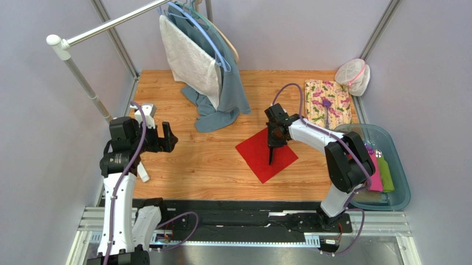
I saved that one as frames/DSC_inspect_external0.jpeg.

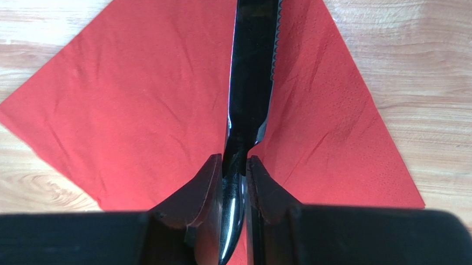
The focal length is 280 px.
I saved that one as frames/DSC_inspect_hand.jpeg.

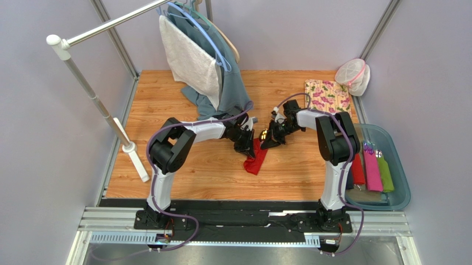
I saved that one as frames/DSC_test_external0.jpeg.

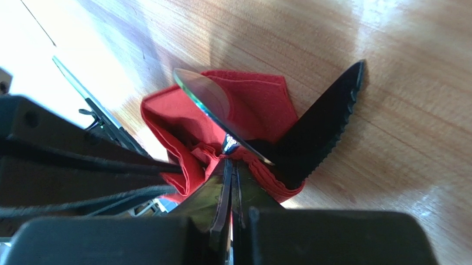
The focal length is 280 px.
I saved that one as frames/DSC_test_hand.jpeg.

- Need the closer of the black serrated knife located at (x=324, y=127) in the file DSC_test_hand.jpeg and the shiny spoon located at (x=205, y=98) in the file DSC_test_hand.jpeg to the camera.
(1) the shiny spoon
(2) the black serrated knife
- 2
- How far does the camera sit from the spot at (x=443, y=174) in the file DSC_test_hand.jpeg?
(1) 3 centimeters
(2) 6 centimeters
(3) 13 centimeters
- 2
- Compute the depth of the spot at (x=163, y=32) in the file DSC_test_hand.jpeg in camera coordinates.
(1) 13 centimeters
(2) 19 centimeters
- 1
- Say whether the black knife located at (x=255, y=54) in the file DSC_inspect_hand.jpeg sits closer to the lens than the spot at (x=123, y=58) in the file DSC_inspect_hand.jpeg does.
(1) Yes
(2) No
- 1
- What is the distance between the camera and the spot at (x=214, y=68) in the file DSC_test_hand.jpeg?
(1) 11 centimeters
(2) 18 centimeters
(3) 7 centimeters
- 1
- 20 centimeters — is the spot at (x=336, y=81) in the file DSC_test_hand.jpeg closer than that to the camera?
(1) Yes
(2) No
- 1
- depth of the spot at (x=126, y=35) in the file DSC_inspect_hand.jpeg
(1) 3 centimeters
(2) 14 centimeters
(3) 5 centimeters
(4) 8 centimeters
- 2
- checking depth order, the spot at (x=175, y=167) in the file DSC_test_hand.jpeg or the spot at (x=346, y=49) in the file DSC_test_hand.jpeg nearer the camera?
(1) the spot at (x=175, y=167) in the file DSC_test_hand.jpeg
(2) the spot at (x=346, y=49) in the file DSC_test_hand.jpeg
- 2
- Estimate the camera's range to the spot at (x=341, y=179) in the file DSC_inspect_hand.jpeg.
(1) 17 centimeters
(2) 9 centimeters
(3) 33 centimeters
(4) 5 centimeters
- 1
